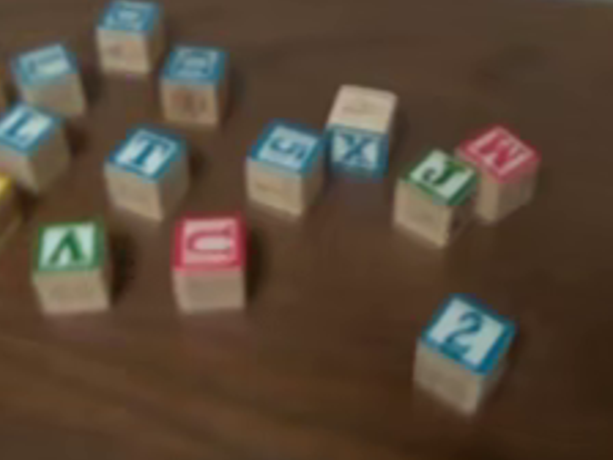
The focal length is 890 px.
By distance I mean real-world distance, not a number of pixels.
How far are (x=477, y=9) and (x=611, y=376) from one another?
26.4cm

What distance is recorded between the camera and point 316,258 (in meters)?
0.429

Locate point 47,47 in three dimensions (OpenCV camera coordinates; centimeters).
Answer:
(-14.4, -10.1, 48.3)

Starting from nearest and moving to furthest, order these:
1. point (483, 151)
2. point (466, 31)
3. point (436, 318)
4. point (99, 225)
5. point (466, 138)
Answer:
point (436, 318), point (99, 225), point (483, 151), point (466, 138), point (466, 31)

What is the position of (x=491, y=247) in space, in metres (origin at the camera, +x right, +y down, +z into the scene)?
(0.089, 0.008, 0.435)

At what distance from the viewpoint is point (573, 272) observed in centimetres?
42.5

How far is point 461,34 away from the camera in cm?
54.1

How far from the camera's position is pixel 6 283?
42.0cm

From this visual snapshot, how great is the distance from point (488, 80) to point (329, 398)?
8.84 inches

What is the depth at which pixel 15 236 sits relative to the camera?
0.438 metres

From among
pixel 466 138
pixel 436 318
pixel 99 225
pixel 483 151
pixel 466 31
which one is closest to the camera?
pixel 436 318

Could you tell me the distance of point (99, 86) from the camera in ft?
1.668

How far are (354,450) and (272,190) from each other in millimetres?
134

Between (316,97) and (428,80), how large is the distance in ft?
0.219

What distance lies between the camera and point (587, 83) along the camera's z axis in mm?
511

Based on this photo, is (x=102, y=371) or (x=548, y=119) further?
(x=548, y=119)

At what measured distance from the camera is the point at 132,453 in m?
0.368

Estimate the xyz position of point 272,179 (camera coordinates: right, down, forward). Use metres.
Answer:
(-0.017, -0.025, 0.435)

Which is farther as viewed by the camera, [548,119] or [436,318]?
[548,119]

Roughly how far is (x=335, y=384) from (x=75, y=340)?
4.58 inches

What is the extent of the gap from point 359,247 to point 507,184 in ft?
0.252

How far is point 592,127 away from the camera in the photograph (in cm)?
48.9

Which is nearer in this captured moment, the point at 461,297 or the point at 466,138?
the point at 461,297
